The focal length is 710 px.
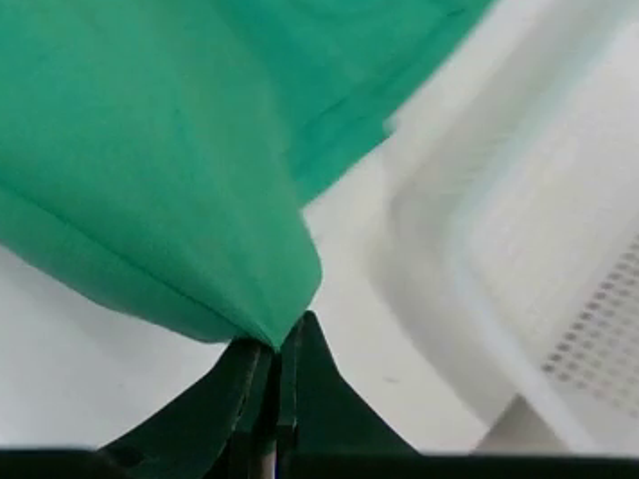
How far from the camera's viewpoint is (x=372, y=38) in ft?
1.40

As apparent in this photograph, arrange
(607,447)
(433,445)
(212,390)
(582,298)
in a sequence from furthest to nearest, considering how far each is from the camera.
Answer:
1. (582,298)
2. (433,445)
3. (607,447)
4. (212,390)

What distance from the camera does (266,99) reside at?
1.276 ft

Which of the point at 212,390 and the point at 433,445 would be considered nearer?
the point at 212,390

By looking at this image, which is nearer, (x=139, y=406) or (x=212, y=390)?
(x=212, y=390)

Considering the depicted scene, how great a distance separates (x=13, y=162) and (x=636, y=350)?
1.498 ft

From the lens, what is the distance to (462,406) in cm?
53.3

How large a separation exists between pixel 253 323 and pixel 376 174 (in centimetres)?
32.5

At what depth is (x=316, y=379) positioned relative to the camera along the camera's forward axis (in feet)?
0.34

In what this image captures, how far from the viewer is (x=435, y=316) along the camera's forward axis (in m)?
0.50

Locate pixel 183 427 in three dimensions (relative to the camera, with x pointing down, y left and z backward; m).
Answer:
(0.022, 0.016, -0.084)

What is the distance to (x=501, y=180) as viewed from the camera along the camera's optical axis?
1.320ft

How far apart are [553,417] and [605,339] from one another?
0.460 ft

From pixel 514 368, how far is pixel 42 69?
12.20 inches

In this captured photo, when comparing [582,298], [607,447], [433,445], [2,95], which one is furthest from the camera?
[582,298]

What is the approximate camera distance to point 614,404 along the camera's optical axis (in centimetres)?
50.5

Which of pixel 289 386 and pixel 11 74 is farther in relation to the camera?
pixel 11 74

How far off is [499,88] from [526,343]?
205 millimetres

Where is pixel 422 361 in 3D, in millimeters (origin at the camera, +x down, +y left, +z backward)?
(87, -73, -503)

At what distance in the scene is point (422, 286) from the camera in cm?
49.0

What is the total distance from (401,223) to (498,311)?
121 millimetres

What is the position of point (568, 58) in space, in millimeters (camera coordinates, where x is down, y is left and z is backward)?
(-109, -149, -421)

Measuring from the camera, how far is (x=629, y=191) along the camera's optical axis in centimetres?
58.8
